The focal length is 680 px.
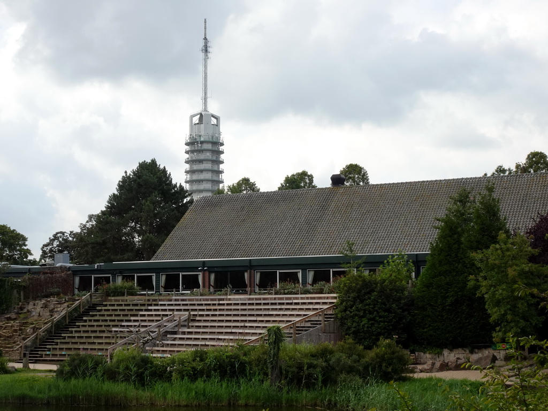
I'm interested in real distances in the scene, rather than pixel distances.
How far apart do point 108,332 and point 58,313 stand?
3.93 metres

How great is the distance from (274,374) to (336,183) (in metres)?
24.2

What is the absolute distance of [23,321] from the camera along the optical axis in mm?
32344

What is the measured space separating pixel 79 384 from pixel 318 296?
39.7 feet

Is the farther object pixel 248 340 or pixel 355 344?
pixel 248 340

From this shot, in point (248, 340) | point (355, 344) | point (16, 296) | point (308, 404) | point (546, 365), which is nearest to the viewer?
point (546, 365)

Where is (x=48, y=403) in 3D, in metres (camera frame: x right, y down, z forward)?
(-6.03, 5.30, 18.19)

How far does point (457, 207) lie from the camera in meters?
25.2

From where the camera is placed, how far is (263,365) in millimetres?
18438

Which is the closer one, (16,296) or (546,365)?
(546,365)

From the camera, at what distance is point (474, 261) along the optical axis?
23.1 meters

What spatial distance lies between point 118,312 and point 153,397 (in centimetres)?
1364

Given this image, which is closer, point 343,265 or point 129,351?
point 129,351

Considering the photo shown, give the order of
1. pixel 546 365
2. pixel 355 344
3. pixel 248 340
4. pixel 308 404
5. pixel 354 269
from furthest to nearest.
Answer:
pixel 354 269 → pixel 248 340 → pixel 355 344 → pixel 308 404 → pixel 546 365

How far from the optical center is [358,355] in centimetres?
1958

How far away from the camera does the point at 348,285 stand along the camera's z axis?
24594mm

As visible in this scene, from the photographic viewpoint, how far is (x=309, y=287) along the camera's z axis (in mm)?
30328

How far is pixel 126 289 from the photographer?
111 ft

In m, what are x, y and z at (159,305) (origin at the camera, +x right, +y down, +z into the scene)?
(-5.26, 4.59, 31.09)

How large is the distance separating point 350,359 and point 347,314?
17.4ft

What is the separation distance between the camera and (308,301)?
91.3ft

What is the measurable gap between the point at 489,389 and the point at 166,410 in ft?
39.4

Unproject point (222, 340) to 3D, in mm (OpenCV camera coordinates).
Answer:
(-1898, 4966, 24953)
